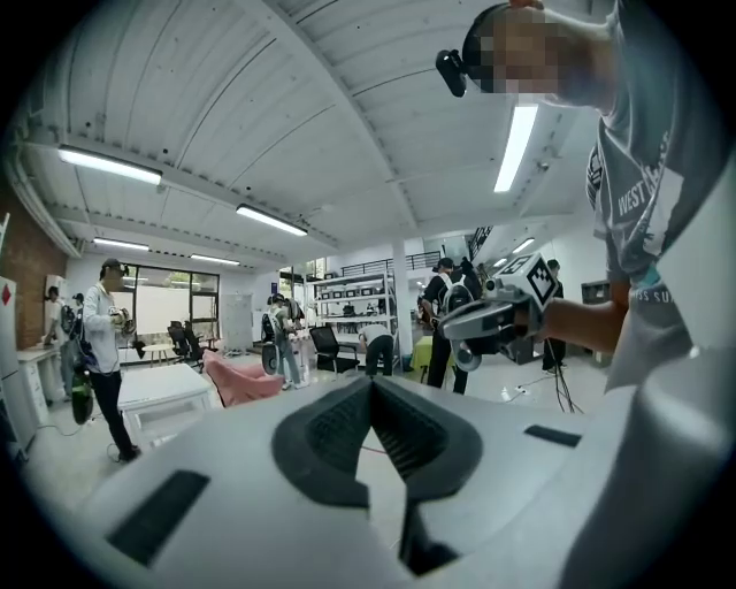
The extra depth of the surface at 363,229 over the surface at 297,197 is 2.7 ft.
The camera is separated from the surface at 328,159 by 3.5 ft.
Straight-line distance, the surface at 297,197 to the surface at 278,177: 1.0 ft.
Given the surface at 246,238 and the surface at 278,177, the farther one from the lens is the surface at 246,238.
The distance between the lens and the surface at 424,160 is 3.6 ft.
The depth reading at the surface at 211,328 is 8.8 ft.
